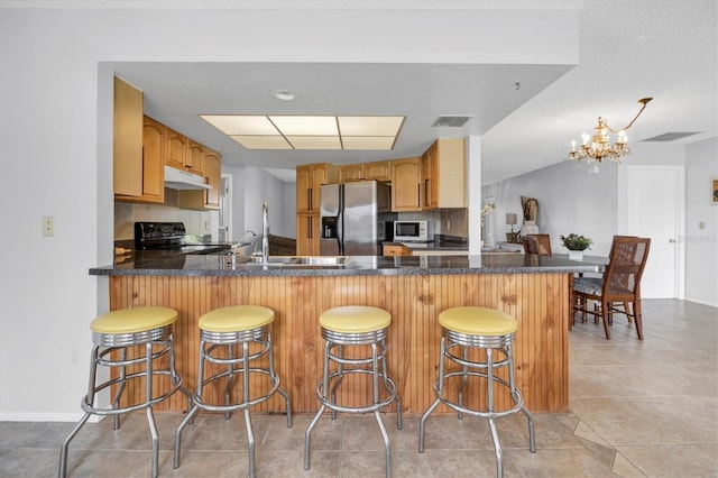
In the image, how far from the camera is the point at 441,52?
190cm

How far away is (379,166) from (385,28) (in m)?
2.92

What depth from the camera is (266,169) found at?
21.8 ft

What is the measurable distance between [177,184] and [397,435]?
3.08 metres

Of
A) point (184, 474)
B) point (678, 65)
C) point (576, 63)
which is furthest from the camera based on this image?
point (678, 65)

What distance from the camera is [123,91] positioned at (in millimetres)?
2160

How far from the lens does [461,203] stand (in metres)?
3.63

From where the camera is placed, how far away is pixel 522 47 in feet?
6.22

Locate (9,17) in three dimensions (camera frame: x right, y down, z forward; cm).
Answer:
(-201, -127, 188)

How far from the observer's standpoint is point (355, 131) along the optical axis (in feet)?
11.0

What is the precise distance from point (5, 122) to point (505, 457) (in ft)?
10.7

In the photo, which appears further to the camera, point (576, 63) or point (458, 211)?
point (458, 211)

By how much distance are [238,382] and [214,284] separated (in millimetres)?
607

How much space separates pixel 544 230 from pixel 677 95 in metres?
4.20

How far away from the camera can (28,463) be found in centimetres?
155

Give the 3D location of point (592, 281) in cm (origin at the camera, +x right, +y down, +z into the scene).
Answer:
(259, 47, 363)

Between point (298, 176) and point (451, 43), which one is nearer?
point (451, 43)

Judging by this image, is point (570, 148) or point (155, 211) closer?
point (155, 211)

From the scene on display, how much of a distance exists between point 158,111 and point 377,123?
6.15 ft

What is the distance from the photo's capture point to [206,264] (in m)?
2.00

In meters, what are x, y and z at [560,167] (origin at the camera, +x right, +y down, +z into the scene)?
(3.84, -1.36, 6.25)

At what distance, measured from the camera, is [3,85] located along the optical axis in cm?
188

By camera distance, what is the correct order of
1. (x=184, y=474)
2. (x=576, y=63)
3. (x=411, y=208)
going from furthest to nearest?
(x=411, y=208) > (x=576, y=63) > (x=184, y=474)
